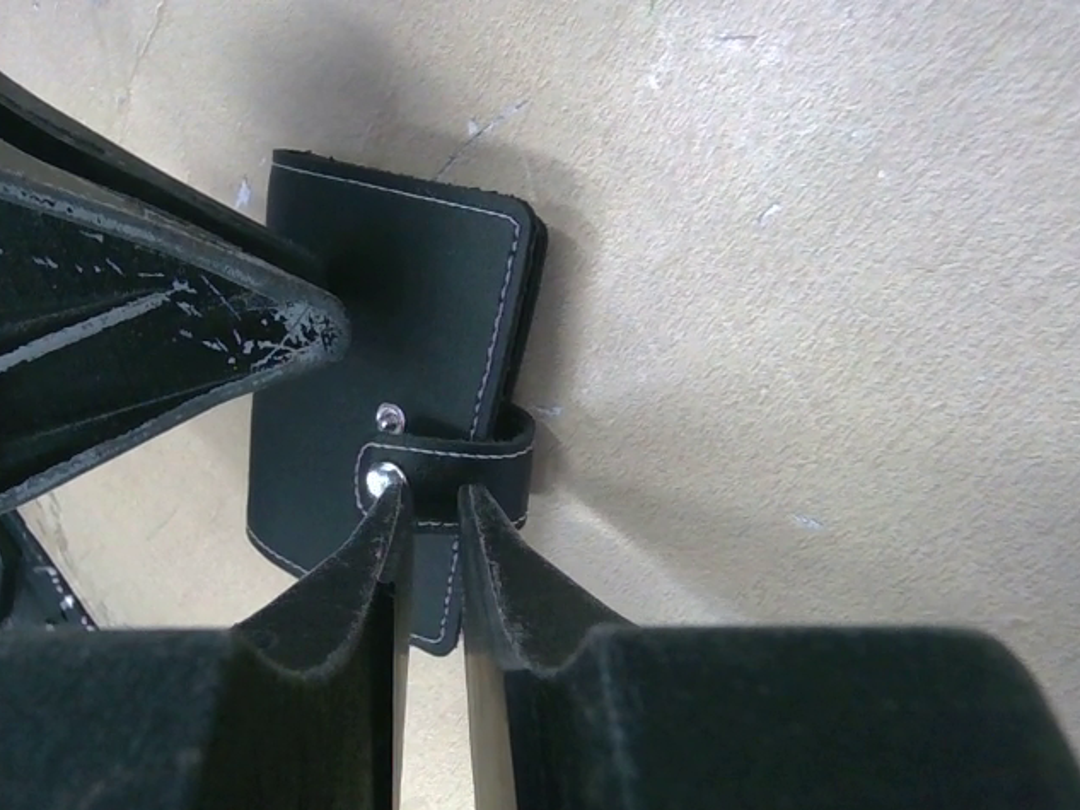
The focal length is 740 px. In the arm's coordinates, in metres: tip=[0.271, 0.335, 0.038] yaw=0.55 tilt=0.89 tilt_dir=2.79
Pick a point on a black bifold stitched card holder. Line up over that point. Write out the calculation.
Black bifold stitched card holder: pixel (425, 246)
Spot straight below the gripper: (447, 491)
Offset right in the picture: about -0.011 m
Offset up in the picture: about 0.049 m
Picture right, in the arm's axes = (cos(yaw), sin(yaw)) = (cos(0.55), sin(0.55)) = (0.853, 0.523)
Picture up, in the arm's axes = (-sin(yaw), cos(yaw)) = (-0.523, 0.853)
Move = offset right * picture right + offset up * picture up = -0.011 * (0.853, 0.523) + 0.049 * (-0.523, 0.853) = (-0.035, 0.036) m
New position = tip + move = (0.271, 0.335) + (-0.035, 0.036) = (0.236, 0.371) m
Distance to move = sqrt((-0.035)^2 + 0.036^2) = 0.050 m
Lined up to begin with (within 0.02 m)? 0.050 >= 0.02, so no
